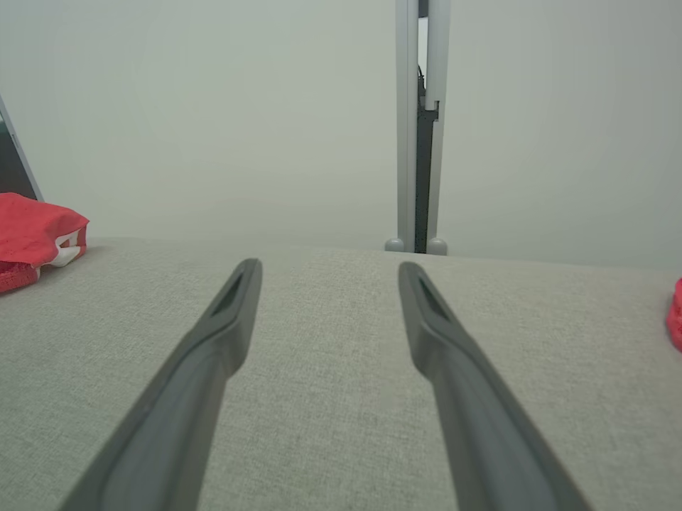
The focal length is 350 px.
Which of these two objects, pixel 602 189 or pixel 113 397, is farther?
pixel 602 189

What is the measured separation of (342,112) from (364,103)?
0.148ft

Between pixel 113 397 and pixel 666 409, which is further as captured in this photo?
pixel 113 397

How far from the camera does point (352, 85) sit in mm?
607

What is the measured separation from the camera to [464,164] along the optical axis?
628mm

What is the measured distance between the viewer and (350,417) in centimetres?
20.6

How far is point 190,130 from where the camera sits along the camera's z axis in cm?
73.3

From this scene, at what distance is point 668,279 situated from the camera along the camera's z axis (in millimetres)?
326

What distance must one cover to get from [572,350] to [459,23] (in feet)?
1.70

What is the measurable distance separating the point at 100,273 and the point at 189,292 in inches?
5.98

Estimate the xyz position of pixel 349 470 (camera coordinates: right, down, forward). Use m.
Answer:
(0.004, 0.112, 0.180)

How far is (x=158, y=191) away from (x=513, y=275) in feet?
2.62

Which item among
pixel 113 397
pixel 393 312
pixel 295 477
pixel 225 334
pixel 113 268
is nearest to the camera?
pixel 225 334

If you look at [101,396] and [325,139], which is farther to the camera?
[325,139]

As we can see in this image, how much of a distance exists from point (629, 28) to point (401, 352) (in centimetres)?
57.9

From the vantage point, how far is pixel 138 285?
372 mm

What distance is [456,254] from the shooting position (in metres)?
0.71

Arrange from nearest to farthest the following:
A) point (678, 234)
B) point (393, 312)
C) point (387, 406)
point (387, 406) < point (393, 312) < point (678, 234)

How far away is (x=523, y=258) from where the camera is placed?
0.67 meters

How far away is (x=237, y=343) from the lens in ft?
0.27

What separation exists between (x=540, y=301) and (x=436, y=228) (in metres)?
0.41

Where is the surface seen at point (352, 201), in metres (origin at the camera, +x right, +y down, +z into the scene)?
(0.022, -0.112, 0.708)

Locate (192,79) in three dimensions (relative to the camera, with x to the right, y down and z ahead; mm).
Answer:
(-296, -354, 678)
